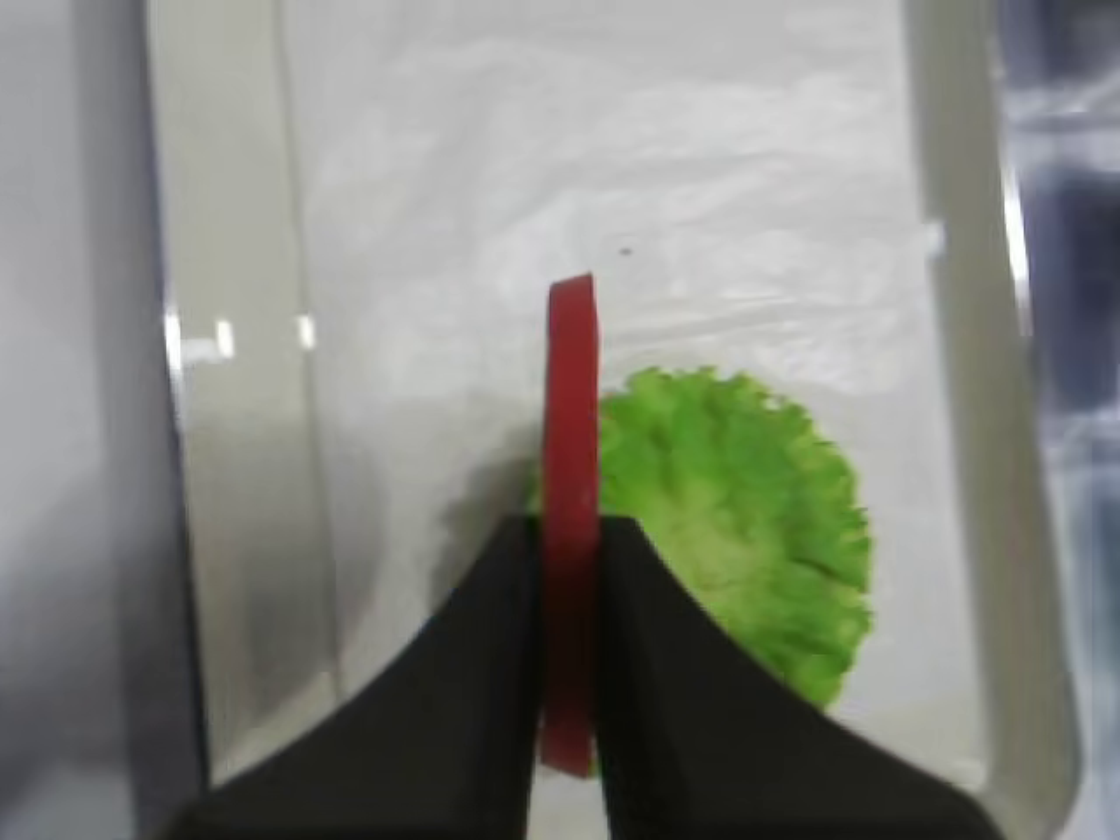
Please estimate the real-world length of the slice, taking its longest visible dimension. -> 6.9 cm
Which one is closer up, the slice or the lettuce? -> the slice
